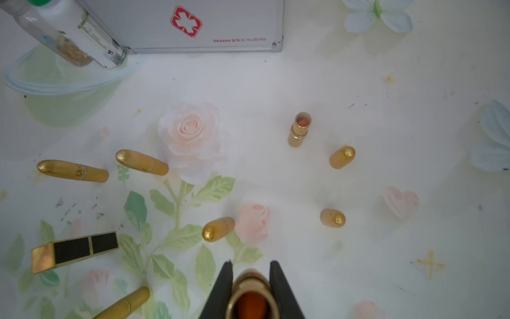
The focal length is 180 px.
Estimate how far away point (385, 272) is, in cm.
20.0
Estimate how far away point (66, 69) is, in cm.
30.6
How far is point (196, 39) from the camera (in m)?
0.258
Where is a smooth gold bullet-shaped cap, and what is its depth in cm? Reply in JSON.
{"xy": [133, 160], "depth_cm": 19.1}
